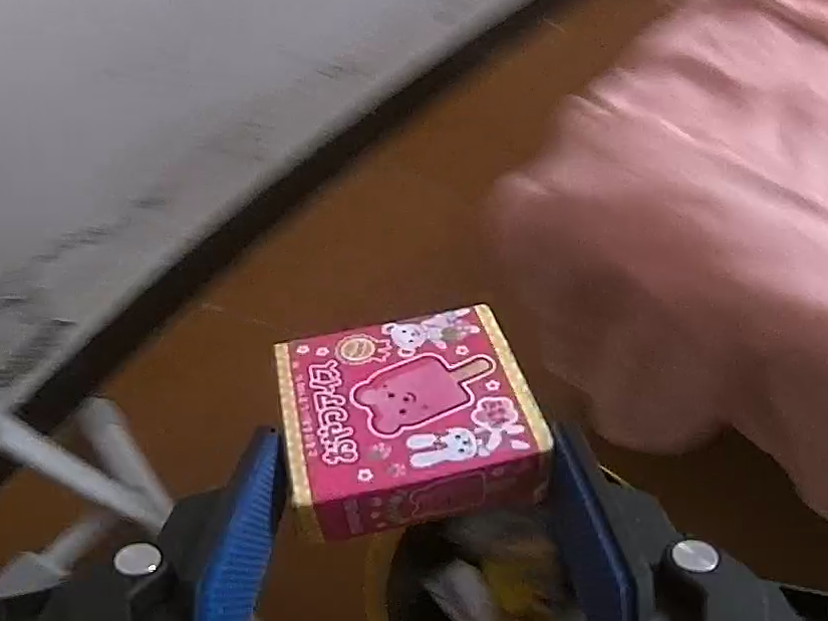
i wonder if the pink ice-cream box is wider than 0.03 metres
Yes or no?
yes
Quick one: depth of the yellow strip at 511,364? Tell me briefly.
Estimated at 0.124 metres.
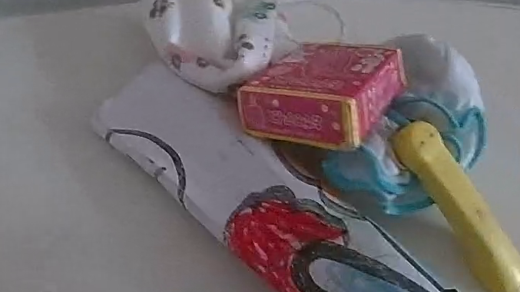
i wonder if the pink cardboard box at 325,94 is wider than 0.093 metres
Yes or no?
no
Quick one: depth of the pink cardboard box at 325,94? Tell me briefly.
Estimated at 0.146 metres.
